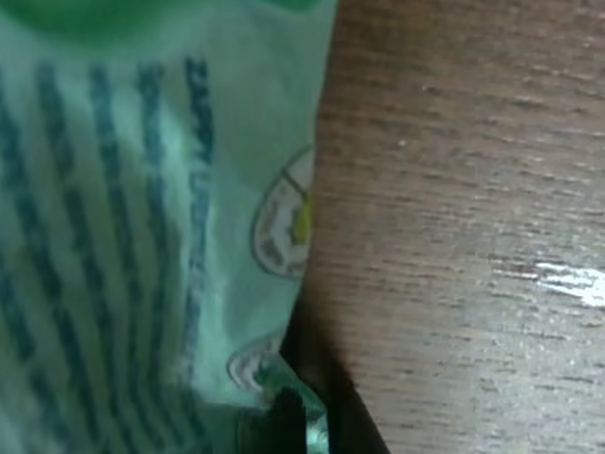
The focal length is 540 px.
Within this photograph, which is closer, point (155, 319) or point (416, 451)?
point (155, 319)

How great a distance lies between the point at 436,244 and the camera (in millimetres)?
79

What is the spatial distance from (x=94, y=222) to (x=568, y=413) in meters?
0.086

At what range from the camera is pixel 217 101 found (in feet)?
0.217

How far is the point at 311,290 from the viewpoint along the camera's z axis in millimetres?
84

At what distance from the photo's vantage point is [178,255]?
0.076m

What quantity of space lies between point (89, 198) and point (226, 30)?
1.13 inches

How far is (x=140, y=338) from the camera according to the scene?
0.267ft

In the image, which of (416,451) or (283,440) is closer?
(283,440)

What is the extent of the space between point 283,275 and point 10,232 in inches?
1.49

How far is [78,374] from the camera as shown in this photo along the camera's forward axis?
0.275 feet

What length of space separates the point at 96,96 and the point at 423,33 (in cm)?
4.1

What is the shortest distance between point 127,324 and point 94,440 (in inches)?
0.94

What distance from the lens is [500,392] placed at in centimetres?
9.3

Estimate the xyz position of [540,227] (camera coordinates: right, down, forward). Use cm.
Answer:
(3.5, 0.0, 7.7)

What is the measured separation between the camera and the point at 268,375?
0.086 m

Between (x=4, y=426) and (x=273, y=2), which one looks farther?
(x=4, y=426)

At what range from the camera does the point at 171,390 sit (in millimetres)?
86

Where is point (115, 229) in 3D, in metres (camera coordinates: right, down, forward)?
(-0.026, 0.000, 0.074)

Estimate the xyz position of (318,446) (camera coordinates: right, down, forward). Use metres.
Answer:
(0.003, 0.036, 0.086)

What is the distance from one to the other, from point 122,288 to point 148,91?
2.9 cm
